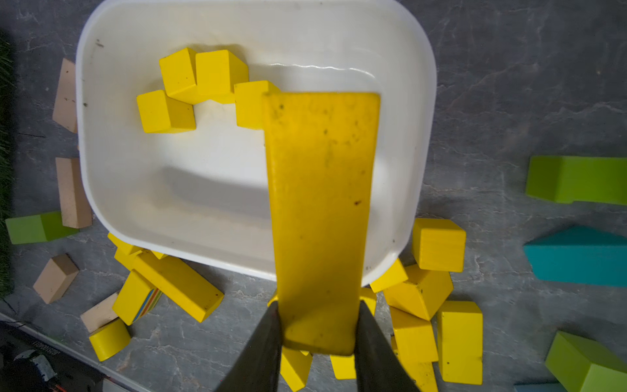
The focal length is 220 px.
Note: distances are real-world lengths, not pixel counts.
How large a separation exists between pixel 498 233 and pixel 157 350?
0.388 m

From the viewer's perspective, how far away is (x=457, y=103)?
6.73 inches

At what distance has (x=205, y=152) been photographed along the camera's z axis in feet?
0.715

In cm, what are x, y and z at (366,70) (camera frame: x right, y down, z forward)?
(4.1, -8.9, 17.6)

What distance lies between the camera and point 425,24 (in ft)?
0.552

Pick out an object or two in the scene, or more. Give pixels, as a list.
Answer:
- teal block (576, 258)

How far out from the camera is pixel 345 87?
18.3 centimetres

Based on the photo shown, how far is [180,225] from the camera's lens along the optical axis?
0.196 m

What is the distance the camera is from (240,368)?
6.3 cm

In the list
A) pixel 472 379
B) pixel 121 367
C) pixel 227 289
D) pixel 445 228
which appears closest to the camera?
pixel 445 228

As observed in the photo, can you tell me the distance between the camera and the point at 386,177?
0.185 metres

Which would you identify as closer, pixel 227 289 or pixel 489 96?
pixel 489 96

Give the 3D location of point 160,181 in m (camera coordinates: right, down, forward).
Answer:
(-0.157, -0.008, 0.223)

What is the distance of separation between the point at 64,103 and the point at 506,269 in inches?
16.66

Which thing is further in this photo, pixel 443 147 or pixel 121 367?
pixel 121 367

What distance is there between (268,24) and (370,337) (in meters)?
0.178

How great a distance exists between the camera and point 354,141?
57mm

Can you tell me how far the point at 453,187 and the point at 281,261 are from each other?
167 mm
